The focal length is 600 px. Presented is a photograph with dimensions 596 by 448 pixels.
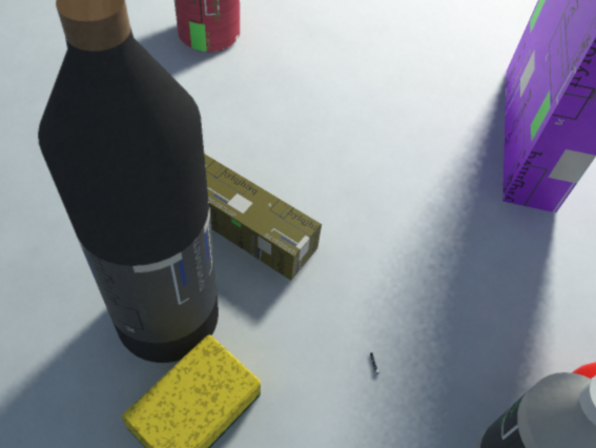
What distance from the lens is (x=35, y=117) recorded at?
2.099ft

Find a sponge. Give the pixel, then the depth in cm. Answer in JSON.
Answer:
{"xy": [192, 405], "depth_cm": 44.6}

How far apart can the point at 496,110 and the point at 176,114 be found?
486mm

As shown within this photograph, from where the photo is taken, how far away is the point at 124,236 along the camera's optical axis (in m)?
0.340

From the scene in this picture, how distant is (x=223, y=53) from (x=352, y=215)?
0.275 meters

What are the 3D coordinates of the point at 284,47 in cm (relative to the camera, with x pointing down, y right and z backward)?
(-21.6, -1.7, -73.2)

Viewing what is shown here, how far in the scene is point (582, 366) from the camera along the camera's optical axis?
472 mm

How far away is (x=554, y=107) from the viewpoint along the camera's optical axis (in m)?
0.510

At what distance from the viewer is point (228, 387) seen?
17.94 inches

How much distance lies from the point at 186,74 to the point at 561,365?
1.621 feet

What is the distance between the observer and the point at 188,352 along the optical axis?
19.36 inches

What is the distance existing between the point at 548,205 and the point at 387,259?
0.586 feet

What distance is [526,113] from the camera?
59.8 centimetres

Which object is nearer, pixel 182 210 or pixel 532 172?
pixel 182 210

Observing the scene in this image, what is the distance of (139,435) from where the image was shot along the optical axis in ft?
1.419

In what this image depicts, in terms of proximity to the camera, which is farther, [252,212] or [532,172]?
[532,172]

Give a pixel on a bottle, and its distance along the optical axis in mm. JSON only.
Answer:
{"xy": [131, 177], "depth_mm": 303}

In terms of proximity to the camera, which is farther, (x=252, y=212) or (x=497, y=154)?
(x=497, y=154)

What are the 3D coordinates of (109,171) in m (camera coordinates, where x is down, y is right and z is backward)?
(-0.026, -0.095, -0.299)
